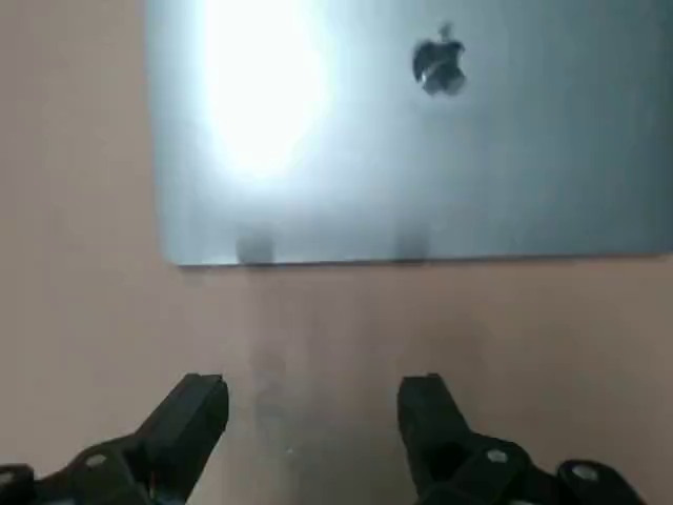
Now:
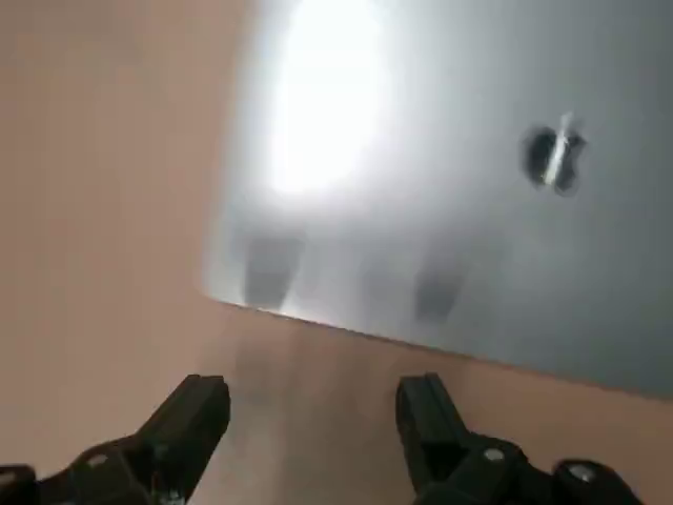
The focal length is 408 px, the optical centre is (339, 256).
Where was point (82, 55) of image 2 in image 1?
out of view
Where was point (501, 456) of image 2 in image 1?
on the gripper
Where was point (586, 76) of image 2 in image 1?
out of view
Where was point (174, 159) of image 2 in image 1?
out of view
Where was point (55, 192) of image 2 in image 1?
out of view
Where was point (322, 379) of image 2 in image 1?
out of view
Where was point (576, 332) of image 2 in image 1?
out of view
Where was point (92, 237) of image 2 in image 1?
out of view
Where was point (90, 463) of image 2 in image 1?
on the gripper
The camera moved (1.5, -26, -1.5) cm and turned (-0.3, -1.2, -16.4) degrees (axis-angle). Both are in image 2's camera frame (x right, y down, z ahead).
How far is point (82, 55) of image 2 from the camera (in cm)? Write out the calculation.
In image 1: out of view, so can't triangulate
Depth by eye: about 20.4 cm
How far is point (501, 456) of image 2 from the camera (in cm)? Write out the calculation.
In image 1: it moves with the camera, so can't triangulate
Depth by eye: about 8.9 cm
